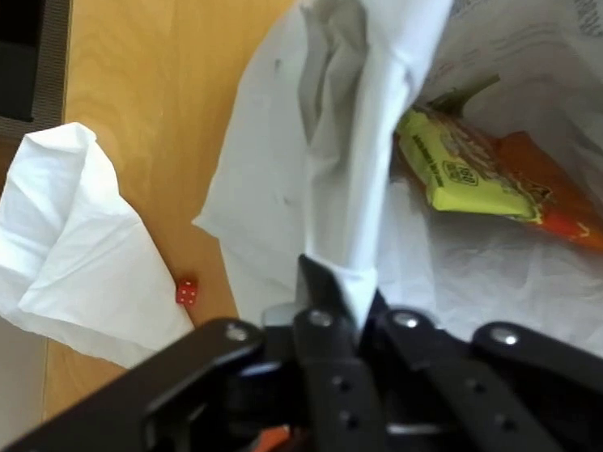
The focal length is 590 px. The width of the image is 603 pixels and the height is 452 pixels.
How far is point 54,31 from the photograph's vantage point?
1.008m

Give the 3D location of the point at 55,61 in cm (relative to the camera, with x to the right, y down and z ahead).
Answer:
(-44.5, -29.9, 103.2)

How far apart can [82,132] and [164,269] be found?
0.400ft

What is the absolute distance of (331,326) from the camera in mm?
127

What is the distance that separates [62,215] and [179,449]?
359 mm

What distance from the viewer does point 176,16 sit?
388 mm

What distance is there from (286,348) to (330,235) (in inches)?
1.49

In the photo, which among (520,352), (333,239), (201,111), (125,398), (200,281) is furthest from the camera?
(200,281)

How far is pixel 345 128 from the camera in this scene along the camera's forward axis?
0.156 metres

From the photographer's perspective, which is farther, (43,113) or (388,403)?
(43,113)

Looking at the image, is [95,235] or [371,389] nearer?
[371,389]

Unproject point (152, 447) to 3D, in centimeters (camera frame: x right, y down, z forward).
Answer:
(-2.4, 3.6, 9.3)

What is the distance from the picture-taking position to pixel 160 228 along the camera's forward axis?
443 millimetres

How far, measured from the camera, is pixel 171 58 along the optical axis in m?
0.397

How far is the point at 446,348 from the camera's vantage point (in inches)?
4.85

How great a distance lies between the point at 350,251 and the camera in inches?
5.74

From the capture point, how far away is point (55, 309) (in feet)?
1.422

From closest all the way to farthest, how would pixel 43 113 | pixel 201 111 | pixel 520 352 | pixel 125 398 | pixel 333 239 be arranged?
pixel 125 398 < pixel 520 352 < pixel 333 239 < pixel 201 111 < pixel 43 113

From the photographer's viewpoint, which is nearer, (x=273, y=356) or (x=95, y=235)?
(x=273, y=356)

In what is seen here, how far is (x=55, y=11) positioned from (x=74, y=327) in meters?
0.753

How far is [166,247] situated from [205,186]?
0.059 m

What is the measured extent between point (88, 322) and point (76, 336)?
0.071 feet

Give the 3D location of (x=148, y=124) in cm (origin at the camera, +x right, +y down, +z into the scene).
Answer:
(-10.8, -7.2, 41.2)
